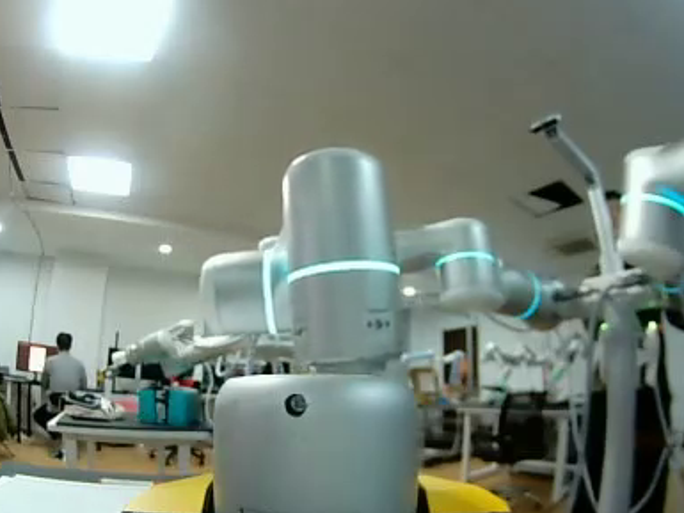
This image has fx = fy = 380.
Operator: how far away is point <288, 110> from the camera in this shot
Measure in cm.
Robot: 235.4 cm.
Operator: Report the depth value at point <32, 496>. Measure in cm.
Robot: 32.8 cm.
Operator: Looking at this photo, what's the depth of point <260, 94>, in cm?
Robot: 219.1 cm.
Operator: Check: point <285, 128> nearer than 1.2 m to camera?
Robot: No.
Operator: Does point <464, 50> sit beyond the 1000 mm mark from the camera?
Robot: Yes.
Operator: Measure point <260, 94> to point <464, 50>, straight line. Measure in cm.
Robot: 124.1 cm.
